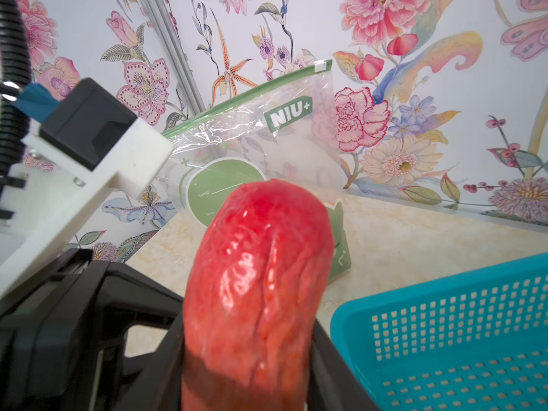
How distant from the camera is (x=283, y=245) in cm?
6.9

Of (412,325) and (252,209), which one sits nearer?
(252,209)

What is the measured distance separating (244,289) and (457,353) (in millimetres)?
363

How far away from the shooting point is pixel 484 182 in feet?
1.435

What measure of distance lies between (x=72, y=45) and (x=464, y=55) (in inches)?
27.49

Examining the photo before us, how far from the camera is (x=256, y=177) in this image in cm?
30.5

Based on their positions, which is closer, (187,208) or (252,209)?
(252,209)

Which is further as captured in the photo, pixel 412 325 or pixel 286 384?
pixel 412 325

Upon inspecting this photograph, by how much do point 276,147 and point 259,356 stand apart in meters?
0.260

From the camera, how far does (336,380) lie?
67 mm

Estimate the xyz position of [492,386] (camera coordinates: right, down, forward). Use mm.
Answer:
(237, 184, 286)

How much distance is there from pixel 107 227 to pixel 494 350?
742 millimetres

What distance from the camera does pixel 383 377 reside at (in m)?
0.309

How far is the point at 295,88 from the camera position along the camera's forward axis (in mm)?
282

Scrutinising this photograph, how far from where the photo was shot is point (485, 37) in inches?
12.76

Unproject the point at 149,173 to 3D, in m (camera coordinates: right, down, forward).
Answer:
(-0.054, -0.013, 0.095)

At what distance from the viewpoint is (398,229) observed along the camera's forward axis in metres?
0.465

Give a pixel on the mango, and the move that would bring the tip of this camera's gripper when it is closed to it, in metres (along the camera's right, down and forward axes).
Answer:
(257, 277), offset (0.004, -0.028, -0.030)
